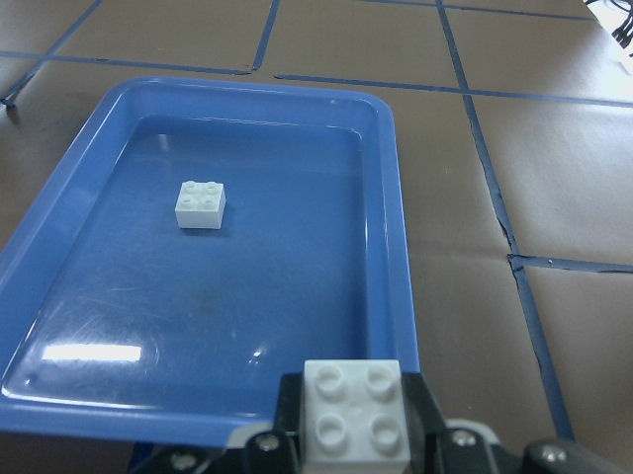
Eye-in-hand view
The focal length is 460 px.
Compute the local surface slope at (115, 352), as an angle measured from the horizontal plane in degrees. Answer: 0 degrees.
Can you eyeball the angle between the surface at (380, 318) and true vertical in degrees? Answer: 17 degrees.
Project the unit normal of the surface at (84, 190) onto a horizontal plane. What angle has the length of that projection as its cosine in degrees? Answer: 16 degrees.
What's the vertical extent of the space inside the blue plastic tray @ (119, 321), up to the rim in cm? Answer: 3cm.
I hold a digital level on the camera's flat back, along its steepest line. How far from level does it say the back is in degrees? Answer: 42 degrees.
